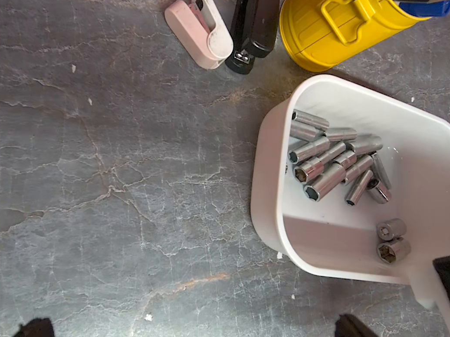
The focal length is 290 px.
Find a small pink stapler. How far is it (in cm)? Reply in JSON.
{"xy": [193, 20], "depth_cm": 26.8}
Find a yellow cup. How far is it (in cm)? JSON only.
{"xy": [341, 14], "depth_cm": 26.2}
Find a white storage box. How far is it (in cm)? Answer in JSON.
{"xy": [323, 233], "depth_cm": 32.3}
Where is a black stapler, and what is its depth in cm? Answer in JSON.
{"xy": [257, 3], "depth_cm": 27.2}
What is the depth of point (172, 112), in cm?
27.9
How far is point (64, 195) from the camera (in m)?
0.240
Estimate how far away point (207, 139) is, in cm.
28.9
